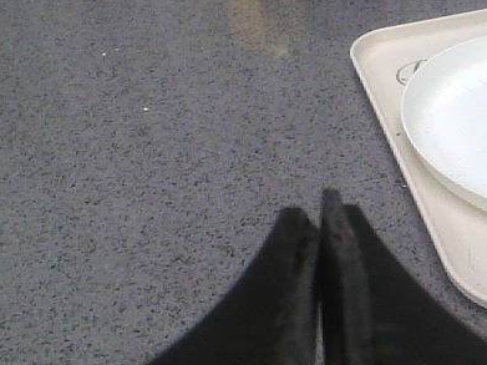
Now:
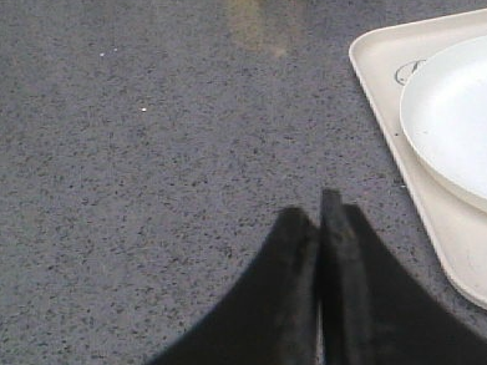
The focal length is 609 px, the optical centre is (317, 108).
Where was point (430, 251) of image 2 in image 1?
[431, 250]
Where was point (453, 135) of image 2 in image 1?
[455, 134]
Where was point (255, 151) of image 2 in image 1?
[257, 150]
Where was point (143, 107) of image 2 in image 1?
[145, 107]
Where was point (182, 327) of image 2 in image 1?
[184, 325]
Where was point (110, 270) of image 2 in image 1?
[112, 269]
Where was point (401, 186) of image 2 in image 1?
[403, 185]
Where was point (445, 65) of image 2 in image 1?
[446, 65]
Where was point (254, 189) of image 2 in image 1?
[256, 189]
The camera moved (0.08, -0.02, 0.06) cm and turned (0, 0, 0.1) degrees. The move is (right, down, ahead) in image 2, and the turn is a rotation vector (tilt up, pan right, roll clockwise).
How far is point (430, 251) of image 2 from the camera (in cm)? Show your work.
Same point in image 1: (431, 250)
Lens distortion: small
Corrected for the turn = (431, 250) rotated by (0, 0, -0.1) degrees = (431, 250)
Shift in x = 431 - 430 = 1 px, too small to triangulate
Depth ≈ 31.4 cm
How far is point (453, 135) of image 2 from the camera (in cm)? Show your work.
Same point in image 1: (455, 134)
Lens distortion: small
Corrected for the turn = (455, 134) rotated by (0, 0, -0.1) degrees = (455, 134)
Shift in x = 455 - 453 = 2 px, too small to triangulate
Depth ≈ 38.1 cm
